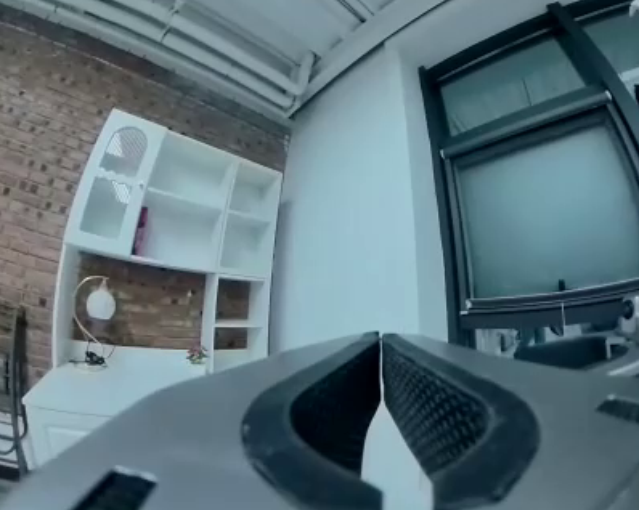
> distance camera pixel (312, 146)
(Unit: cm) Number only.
165.5
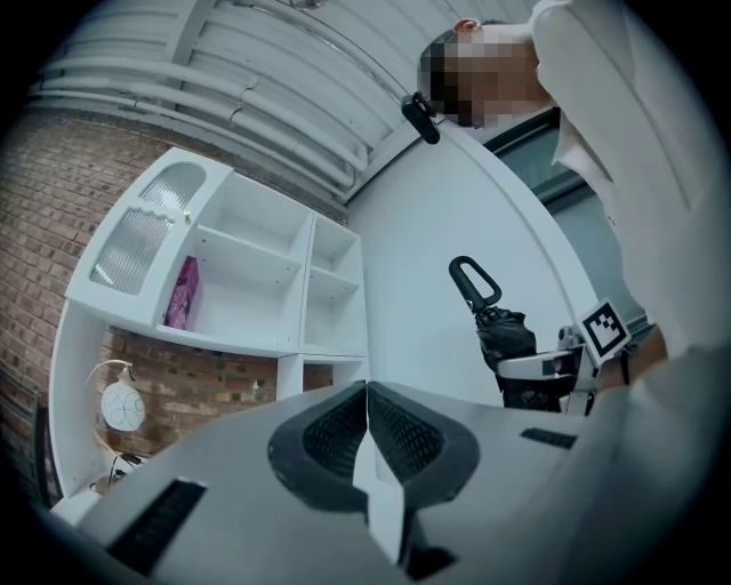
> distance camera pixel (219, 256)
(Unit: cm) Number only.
47.3
